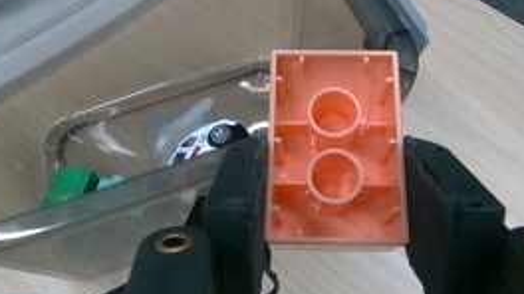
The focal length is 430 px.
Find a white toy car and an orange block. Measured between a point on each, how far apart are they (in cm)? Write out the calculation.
White toy car: pixel (223, 132), depth ~ 26.4 cm
Orange block: pixel (336, 181), depth ~ 10.4 cm
Gap in the image plane ~ 5.7 cm
Depth gap = 26.4 - 10.4 = 16.0 cm
Distance = sqrt(gap in the image plane**2 + depth gap**2) = sqrt(5.7**2 + 16.0**2) = 17.0 cm
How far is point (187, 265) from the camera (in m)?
0.06
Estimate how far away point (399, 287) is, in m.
0.27
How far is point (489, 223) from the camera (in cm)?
7.2
